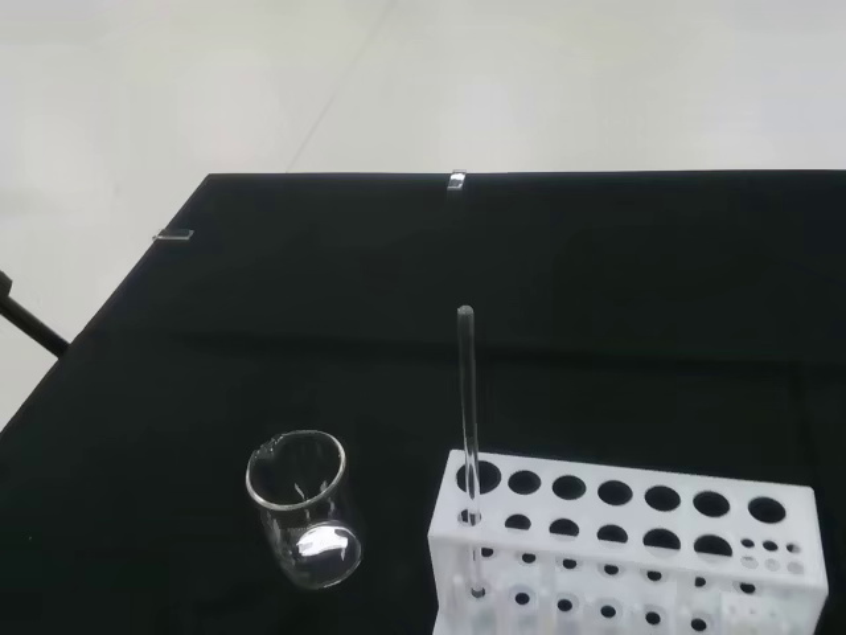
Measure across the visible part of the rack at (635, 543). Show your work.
Physical size: about 22.8 cm
Opposite edges: (428, 542), (820, 542)
Size in the image = 820 - 428 = 392 px
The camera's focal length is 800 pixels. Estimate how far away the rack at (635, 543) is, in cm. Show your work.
Depth = focal length * physical size / size in the image = 800 * 22.8 / 392 = 46.5 cm
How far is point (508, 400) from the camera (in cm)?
70.4
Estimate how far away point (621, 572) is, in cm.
56.0
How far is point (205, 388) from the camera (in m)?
0.759
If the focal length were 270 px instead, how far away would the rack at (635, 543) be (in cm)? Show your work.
Depth = focal length * physical size / size in the image = 270 * 22.8 / 392 = 15.7 cm
